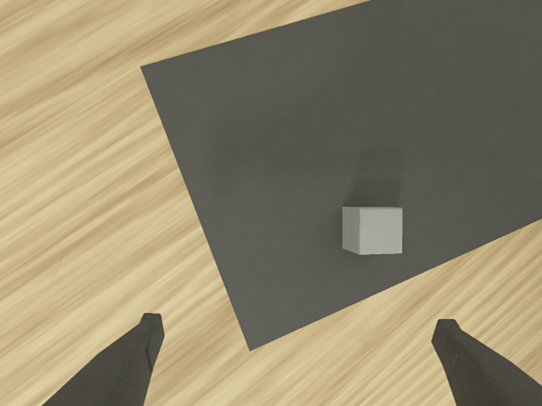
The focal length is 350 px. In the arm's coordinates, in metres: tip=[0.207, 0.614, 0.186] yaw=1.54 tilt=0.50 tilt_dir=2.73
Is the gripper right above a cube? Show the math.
Cube: pixel (372, 230)
Spot straight below the gripper: (255, 268)
Gap right in the picture: about 0.071 m
Gap up in the picture: about 0.029 m
Picture right, in the arm's axes = (cos(yaw), sin(yaw)) = (cos(1.54), sin(1.54)) = (0.031, 1.000)
Picture up, in the arm's axes = (-sin(yaw), cos(yaw)) = (-1.000, 0.031)
Move = gap right * picture right + gap up * picture up = 0.071 * (0.031, 1.000) + 0.029 * (-1.000, 0.031) = (-0.027, 0.072) m
New position = tip + move = (0.207, 0.614) + (-0.027, 0.072) = (0.180, 0.686) m
Distance to move = sqrt((-0.027)^2 + 0.072^2) = 0.077 m
Lined up (within 0.02 m)? 0.077 >= 0.02, so no
